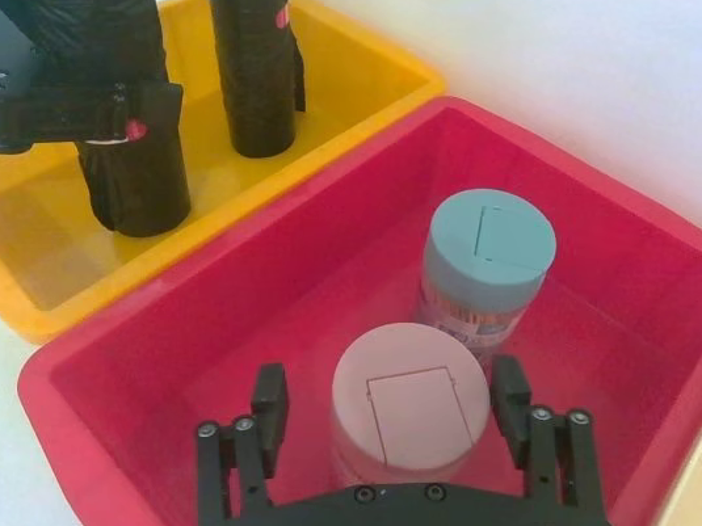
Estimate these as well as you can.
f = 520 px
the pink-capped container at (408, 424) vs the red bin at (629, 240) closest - the pink-capped container
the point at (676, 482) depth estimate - 14.8 centimetres
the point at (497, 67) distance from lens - 29.3 centimetres
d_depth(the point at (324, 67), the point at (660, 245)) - 11.6 centimetres
